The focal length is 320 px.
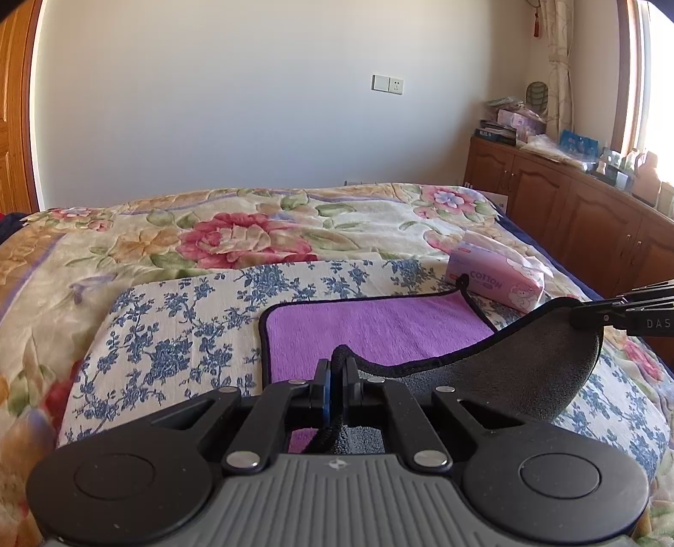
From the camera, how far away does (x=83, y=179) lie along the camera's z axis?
4.079 feet

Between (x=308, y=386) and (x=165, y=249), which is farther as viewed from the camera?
(x=165, y=249)

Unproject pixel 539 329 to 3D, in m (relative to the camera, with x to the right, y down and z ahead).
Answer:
(0.171, 0.045, 0.225)

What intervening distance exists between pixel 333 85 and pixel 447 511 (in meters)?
1.69

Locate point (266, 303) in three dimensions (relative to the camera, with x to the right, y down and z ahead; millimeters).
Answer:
(-91, 38, 405)

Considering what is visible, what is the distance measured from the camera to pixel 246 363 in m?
0.30

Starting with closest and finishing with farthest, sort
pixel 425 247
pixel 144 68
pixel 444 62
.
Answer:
pixel 425 247 < pixel 144 68 < pixel 444 62

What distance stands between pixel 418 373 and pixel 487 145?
179.4cm

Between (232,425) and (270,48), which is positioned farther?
(270,48)

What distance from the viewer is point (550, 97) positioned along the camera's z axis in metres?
1.28

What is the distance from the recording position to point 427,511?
4.2 centimetres

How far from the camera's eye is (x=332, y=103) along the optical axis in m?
1.46

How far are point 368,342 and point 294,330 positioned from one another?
84mm

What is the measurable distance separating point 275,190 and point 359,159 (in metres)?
0.94

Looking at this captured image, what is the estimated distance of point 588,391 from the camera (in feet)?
0.92

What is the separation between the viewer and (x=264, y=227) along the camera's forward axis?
66.9 centimetres

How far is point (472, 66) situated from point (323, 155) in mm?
1091

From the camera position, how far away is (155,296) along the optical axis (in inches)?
15.50

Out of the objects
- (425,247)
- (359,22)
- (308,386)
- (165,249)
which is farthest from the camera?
(359,22)

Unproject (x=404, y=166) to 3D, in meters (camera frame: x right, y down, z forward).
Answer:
(0.382, -0.619, 1.723)

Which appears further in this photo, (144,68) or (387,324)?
(144,68)

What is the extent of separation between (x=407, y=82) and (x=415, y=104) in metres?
0.13

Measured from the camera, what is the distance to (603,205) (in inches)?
36.86
